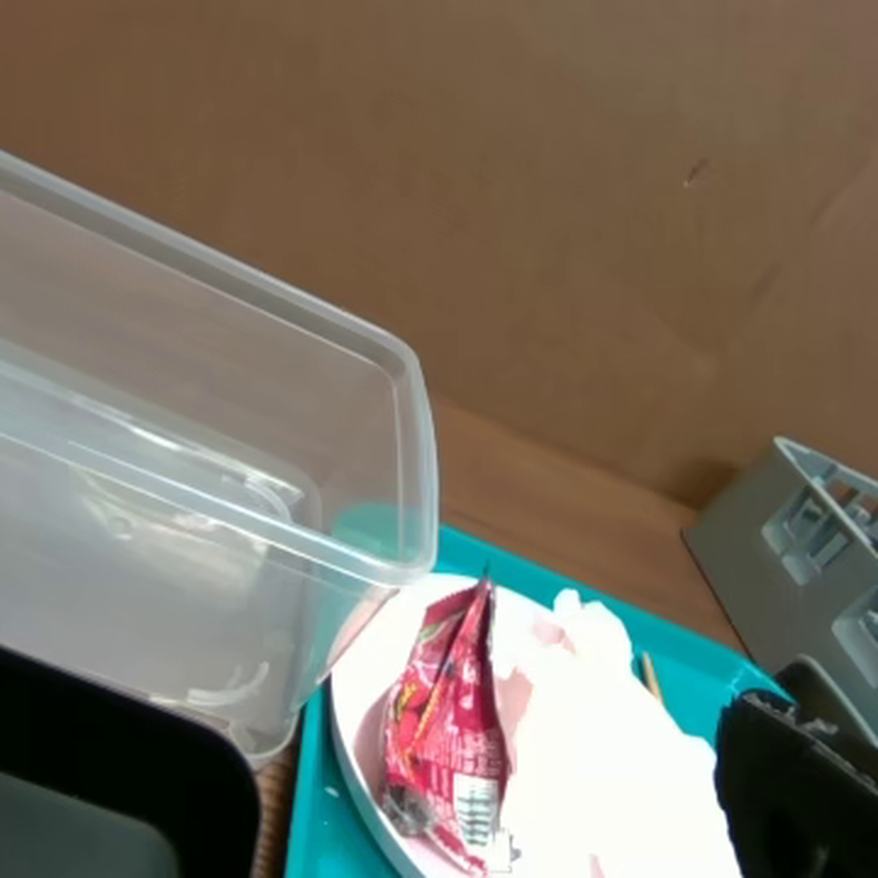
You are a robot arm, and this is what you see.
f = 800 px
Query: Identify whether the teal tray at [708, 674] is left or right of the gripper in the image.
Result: right
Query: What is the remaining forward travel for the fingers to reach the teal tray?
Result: 28.8 centimetres
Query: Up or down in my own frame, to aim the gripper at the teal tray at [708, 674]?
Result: down
